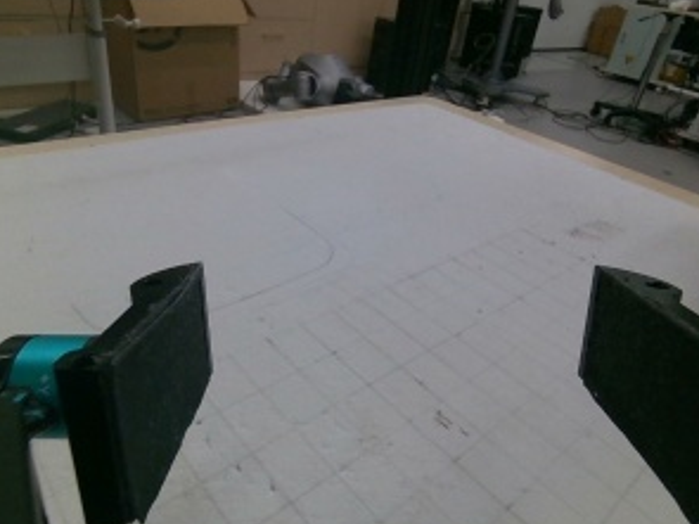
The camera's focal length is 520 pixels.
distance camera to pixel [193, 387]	9.0 centimetres
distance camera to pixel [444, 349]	24.8 centimetres
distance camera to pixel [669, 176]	257.5 centimetres
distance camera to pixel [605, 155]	274.4 centimetres
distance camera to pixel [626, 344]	8.7 centimetres
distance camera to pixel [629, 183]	48.6 centimetres
